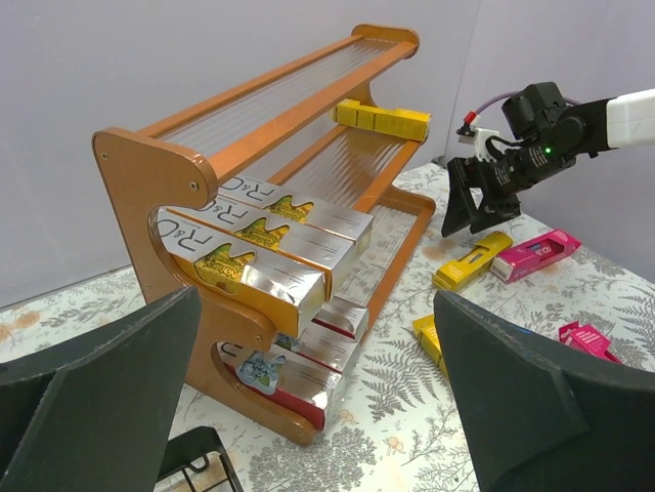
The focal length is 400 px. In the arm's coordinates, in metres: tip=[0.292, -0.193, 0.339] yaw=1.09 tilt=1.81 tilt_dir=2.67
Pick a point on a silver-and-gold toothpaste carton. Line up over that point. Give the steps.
Silver-and-gold toothpaste carton: at (282, 287)
Where the gripper would land: below the image
Offset right in the image ~ -0.023 m
Offset up in the image ~ 0.129 m
Image right, in the arm's axes = (cos(yaw), sin(yaw)) = (cos(1.09), sin(1.09)) = (0.462, 0.887)
Image up, in the arm's axes = (-sin(yaw), cos(yaw)) = (-0.887, 0.462)
Move = offset right * image right + offset up * image up = -0.023 * (0.462, 0.887) + 0.129 * (-0.887, 0.462) = (-0.125, 0.039) m
Target = tip + move = (0.292, -0.193) + (-0.125, 0.039) = (0.167, -0.154) m
Length of the move = sqrt((-0.125)**2 + 0.039**2) = 0.131 m
Lined up to begin with (within 0.02 m)? 0.131 >= 0.02, so no
